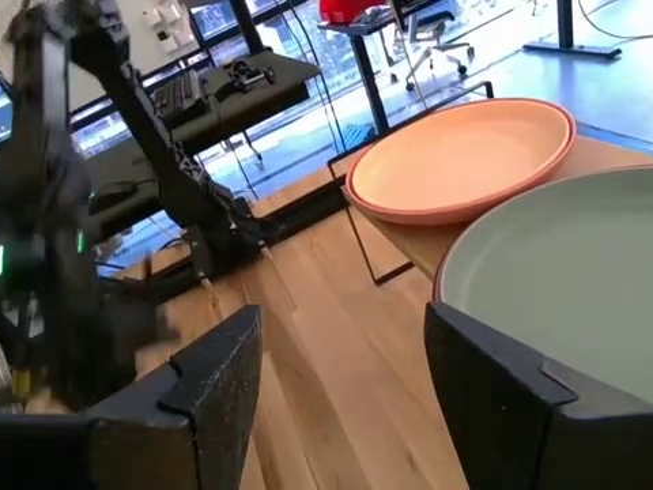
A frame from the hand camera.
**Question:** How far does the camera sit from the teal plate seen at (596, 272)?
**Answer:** Depth: 27.3cm.

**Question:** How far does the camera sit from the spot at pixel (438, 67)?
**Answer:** Depth: 348.2cm.

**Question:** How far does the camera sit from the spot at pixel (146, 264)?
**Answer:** Depth: 80.3cm.

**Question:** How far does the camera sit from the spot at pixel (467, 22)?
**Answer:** Depth: 337.6cm.

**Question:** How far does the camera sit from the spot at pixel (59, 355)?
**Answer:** Depth: 35.1cm.

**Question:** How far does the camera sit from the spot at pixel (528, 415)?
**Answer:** Depth: 6.6cm.

